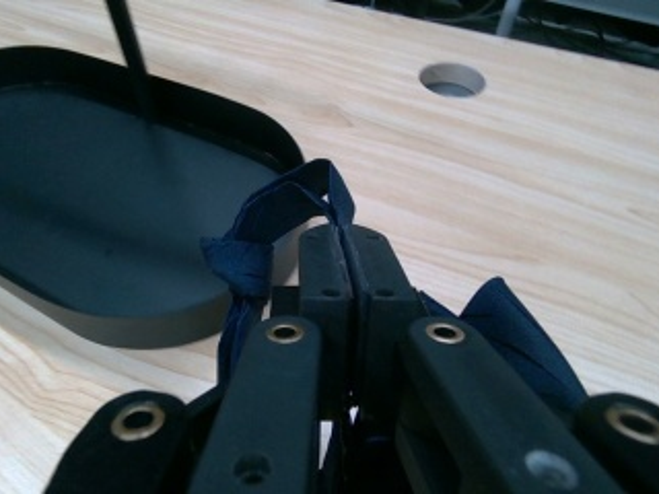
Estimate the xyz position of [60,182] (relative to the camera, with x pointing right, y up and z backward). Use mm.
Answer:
(-164, 40, -263)

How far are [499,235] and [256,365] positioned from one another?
0.212 metres

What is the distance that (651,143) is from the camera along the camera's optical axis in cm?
30.3

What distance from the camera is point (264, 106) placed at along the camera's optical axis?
12.56 inches

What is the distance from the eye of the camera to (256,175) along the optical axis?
0.269m

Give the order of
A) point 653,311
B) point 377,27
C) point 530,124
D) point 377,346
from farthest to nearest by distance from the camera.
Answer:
point 377,27 → point 530,124 → point 653,311 → point 377,346

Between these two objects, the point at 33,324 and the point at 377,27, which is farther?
the point at 377,27

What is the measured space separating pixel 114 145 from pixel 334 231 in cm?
22.8

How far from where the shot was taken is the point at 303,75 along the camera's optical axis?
346mm

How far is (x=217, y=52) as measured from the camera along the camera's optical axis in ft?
1.205

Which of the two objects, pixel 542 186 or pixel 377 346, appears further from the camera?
pixel 542 186

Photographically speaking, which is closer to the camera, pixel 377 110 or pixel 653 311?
pixel 653 311

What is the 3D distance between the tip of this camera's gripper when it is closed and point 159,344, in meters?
0.119

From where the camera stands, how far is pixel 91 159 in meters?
0.276

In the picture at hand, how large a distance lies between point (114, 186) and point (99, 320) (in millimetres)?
113

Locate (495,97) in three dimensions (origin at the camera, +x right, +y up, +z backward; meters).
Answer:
(0.120, 0.109, -0.332)

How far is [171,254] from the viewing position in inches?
9.09

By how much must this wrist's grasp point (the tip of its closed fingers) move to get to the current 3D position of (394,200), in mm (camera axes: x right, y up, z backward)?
(35, 33, -150)

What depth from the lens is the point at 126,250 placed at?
0.759 ft

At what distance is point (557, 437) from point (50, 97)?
37.6cm

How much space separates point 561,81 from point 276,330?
359 millimetres

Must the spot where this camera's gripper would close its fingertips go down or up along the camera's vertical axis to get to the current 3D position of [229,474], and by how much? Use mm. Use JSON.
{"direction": "down", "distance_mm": 17}

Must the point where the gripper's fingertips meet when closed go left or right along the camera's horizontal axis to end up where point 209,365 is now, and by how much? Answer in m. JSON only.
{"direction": "left", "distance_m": 0.055}

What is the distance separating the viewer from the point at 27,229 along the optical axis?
0.239 metres

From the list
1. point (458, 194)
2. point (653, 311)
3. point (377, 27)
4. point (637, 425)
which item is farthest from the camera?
point (377, 27)

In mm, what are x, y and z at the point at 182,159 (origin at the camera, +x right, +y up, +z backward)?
(-93, 55, -277)

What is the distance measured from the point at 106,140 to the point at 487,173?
0.245 m
